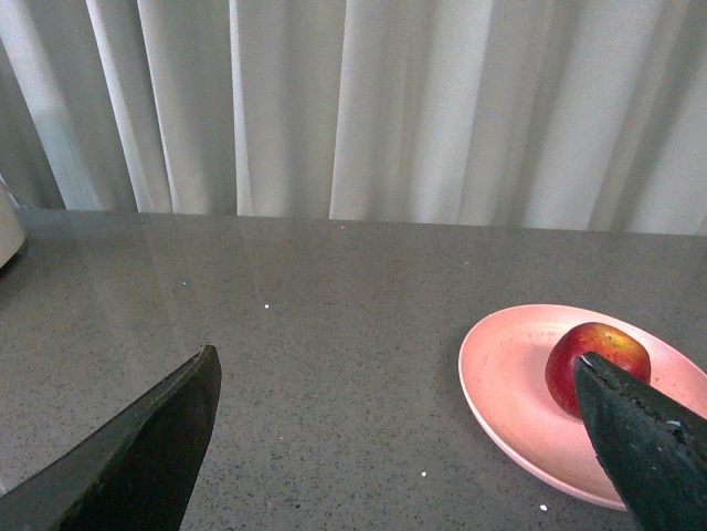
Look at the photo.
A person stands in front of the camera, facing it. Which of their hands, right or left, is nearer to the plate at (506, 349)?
Left.
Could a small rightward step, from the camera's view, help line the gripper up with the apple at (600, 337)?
Yes.
